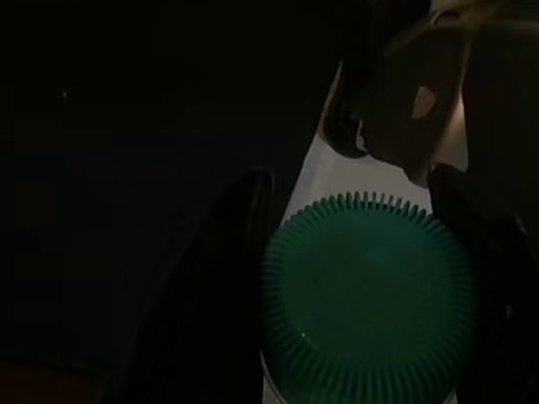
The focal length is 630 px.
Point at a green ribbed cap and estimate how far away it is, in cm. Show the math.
Pixel: (368, 287)
Edge pixels: (264, 316), (476, 316)
Span in the image = 476 - 264 = 212 px
True span ≈ 2.8 cm
Distance from the camera = focal length * true span / span in the image = 630 * 2.8 / 212 = 8.3 cm
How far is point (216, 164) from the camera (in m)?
0.549
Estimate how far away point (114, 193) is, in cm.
53.3
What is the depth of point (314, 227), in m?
0.088
